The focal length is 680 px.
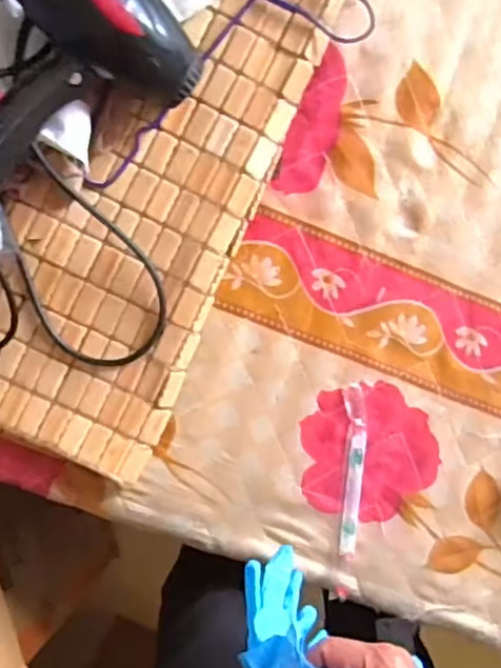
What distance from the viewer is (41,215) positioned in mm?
645

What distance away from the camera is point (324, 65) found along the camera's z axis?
0.642m

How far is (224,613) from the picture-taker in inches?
24.81

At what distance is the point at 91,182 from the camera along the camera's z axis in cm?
64.0

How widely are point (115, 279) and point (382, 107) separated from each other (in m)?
0.305

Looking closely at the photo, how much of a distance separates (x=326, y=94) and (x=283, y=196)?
10.5 cm

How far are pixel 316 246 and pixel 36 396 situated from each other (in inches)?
11.85

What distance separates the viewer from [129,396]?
26.17 inches

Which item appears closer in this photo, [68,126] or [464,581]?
[68,126]

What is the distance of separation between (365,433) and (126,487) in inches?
9.45

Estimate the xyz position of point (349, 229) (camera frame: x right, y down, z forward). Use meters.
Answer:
(0.099, -0.103, 0.662)

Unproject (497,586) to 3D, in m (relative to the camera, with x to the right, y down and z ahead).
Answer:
(0.262, 0.267, 0.701)

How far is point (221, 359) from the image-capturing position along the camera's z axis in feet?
2.230

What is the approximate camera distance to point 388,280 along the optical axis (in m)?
0.670

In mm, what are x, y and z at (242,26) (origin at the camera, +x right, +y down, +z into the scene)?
(-6, -282, 628)

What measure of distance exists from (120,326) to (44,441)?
0.130m

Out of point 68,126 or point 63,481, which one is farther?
point 63,481

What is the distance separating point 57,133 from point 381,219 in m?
0.303

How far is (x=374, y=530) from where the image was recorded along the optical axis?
694 millimetres

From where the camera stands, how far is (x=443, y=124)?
65.3 centimetres
